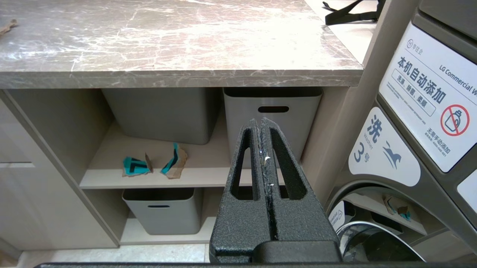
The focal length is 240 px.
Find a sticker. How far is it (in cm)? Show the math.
Position in the image: (427, 86)
Edges: (411, 132), (460, 55)
Span in the image = √((460 - 411)² + (132 - 55)²) = 91 px
True span ≈ 10.4 cm
Distance = focal length · true span / span in the image = 240 · 10.4 / 91 = 27.4 cm
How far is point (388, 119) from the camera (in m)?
0.364
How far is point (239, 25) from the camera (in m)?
0.613
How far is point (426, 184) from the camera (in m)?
0.293
